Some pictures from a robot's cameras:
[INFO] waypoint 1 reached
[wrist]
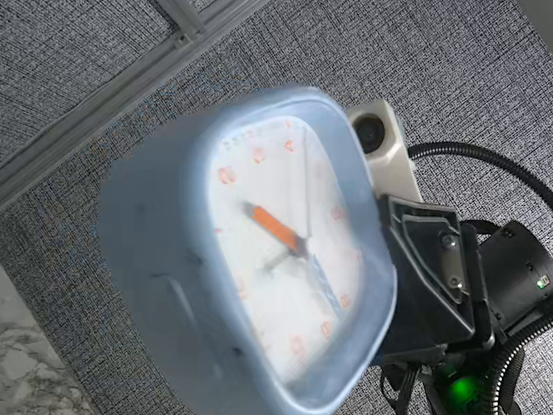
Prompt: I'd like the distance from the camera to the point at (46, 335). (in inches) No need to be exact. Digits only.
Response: 34

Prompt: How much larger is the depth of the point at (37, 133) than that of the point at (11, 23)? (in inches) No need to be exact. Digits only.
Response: 7

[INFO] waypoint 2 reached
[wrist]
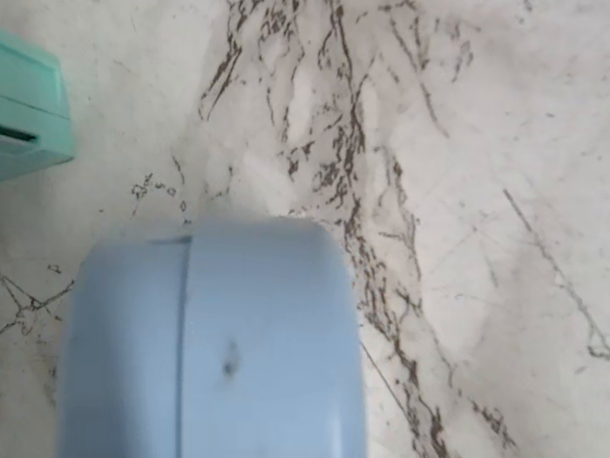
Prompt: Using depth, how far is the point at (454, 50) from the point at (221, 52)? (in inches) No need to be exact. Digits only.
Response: 2

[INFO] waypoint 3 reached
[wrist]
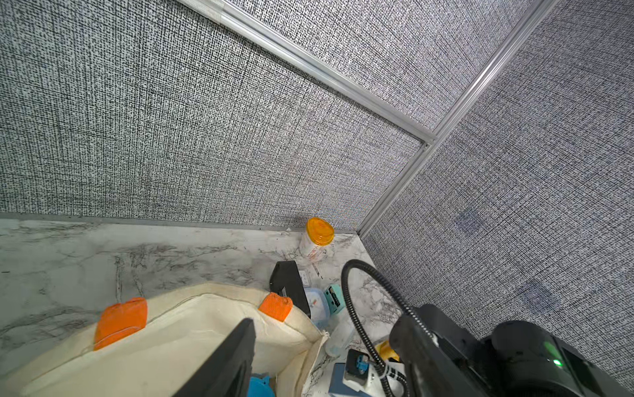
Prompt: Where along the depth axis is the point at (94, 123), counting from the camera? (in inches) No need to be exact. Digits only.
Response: 16

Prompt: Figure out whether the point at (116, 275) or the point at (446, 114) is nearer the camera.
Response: point at (116, 275)

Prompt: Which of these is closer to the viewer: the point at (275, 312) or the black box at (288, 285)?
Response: point at (275, 312)

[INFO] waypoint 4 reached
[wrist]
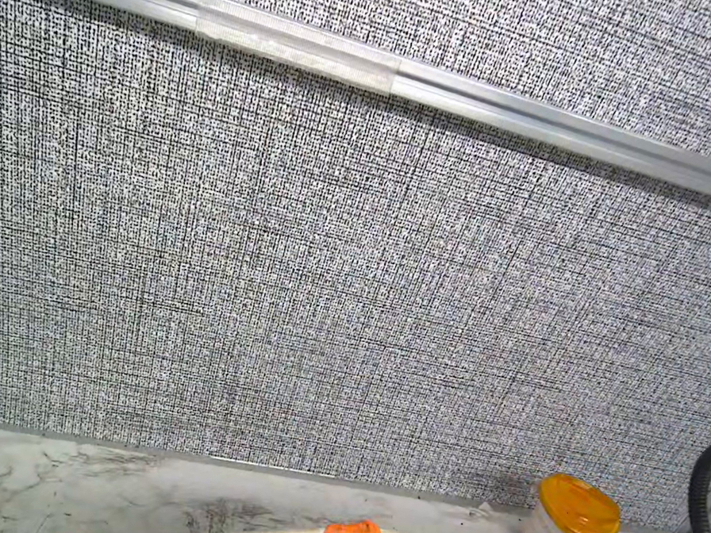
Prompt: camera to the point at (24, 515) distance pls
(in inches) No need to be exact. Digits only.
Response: 19

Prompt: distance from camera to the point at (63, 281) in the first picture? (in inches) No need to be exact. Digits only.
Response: 34

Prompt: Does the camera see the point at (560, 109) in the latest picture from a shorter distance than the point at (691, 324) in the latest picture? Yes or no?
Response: Yes

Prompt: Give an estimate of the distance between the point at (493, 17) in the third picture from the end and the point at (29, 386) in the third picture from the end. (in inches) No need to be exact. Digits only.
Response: 6

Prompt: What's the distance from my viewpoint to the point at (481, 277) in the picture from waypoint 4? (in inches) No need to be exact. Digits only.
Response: 27

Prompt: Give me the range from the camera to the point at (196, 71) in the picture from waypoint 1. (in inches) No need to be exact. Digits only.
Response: 34

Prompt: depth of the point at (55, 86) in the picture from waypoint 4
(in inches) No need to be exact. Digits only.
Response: 20

